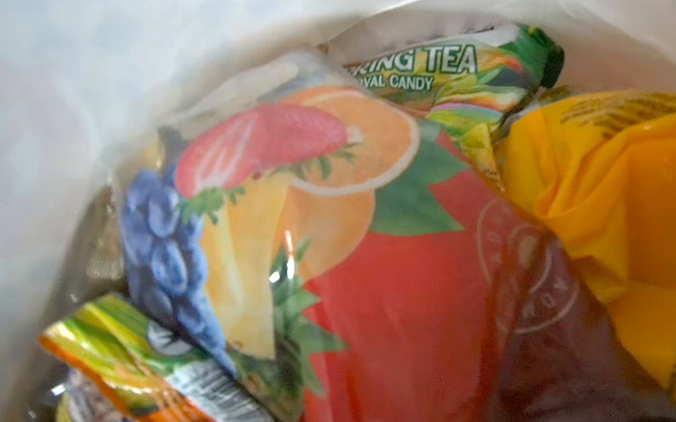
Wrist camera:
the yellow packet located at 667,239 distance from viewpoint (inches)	3.8
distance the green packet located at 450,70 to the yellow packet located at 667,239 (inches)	3.8
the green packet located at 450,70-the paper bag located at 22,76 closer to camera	paper bag
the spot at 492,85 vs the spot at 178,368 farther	spot at 492,85
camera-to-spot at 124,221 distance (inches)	4.7
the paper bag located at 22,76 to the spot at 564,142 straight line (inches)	5.7
